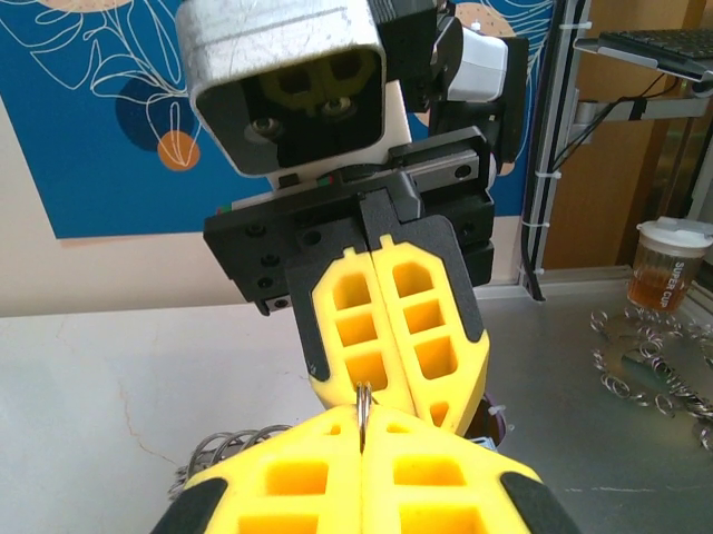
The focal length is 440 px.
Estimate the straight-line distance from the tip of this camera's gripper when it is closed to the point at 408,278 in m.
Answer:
0.053

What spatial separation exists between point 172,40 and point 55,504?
0.569m

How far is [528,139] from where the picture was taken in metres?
0.681

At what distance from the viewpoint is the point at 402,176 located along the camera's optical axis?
14.5 centimetres

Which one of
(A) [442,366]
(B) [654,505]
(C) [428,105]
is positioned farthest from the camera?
(B) [654,505]

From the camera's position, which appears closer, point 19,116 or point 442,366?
point 442,366

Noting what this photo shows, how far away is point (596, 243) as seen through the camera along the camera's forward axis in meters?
0.999

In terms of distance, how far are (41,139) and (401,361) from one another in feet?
2.420

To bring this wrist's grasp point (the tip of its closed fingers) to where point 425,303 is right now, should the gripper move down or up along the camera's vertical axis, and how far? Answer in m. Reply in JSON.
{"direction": "up", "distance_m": 0.024}

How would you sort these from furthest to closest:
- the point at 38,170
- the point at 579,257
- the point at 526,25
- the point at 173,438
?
the point at 579,257 → the point at 38,170 → the point at 526,25 → the point at 173,438

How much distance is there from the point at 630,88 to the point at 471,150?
652 millimetres

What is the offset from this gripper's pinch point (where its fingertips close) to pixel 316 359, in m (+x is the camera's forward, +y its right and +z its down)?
(0.029, -0.013, -0.009)

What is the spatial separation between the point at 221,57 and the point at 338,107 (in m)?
0.029

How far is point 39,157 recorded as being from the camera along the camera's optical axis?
2.139 feet

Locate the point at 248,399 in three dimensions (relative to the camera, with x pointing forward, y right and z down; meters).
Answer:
(0.555, -0.137, 0.170)

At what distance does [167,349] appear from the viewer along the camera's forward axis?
64.8 centimetres

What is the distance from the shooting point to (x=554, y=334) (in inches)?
25.51

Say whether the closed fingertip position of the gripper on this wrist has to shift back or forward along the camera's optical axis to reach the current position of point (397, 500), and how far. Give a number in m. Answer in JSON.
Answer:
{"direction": "back", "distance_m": 0.034}

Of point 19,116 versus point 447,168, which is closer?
point 447,168

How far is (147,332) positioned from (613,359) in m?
0.685

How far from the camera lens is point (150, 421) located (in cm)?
52.9

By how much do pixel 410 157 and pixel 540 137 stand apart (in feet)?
1.923

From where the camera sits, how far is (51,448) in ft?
1.632

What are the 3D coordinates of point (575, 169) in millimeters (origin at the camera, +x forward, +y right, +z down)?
(898, 450, -200)

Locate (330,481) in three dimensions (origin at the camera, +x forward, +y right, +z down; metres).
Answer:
(0.065, -0.004, 0.032)

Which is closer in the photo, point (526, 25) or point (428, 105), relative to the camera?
point (428, 105)

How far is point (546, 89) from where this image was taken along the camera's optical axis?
2.047ft
